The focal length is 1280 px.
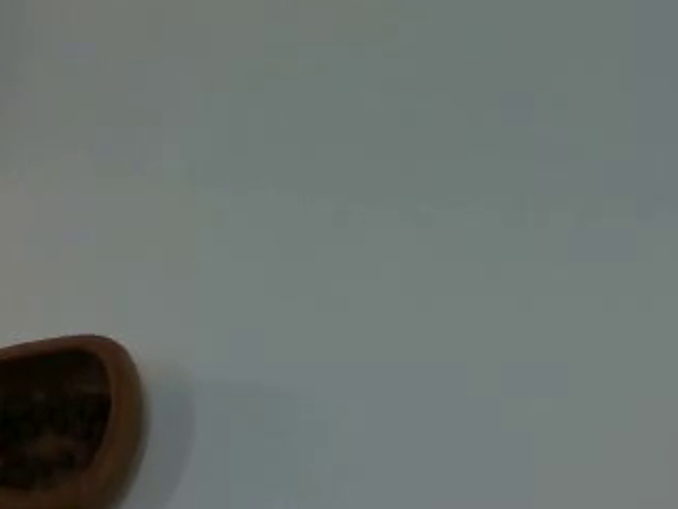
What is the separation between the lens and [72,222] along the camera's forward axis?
54.4 cm

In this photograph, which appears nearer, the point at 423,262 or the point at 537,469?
the point at 537,469

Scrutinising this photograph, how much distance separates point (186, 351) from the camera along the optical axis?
0.49 metres

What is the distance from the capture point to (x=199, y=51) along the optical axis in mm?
615

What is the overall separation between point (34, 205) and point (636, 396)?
0.26 m

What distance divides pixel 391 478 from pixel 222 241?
13.5 centimetres

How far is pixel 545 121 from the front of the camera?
56.6cm

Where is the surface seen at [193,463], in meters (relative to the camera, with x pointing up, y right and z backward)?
(-0.075, -0.052, -0.459)

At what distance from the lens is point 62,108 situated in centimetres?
59.4

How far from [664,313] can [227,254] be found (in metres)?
0.18

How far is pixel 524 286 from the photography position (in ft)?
1.65

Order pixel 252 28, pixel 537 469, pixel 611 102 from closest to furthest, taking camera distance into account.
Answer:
pixel 537 469
pixel 611 102
pixel 252 28

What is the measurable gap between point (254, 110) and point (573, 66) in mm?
147

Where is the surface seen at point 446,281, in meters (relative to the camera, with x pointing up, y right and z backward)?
(-0.011, 0.043, -0.507)

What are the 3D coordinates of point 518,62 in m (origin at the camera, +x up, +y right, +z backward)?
(0.089, 0.083, -0.594)

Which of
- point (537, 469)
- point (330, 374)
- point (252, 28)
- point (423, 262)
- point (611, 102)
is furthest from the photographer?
point (252, 28)

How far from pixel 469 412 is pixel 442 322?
1.73 inches

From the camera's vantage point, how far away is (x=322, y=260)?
0.52m

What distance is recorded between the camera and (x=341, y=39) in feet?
2.01

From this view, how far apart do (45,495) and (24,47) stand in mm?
268

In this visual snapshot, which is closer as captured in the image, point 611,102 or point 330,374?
point 330,374

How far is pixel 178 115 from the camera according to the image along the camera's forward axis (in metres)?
0.58

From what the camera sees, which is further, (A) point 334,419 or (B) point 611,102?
(B) point 611,102
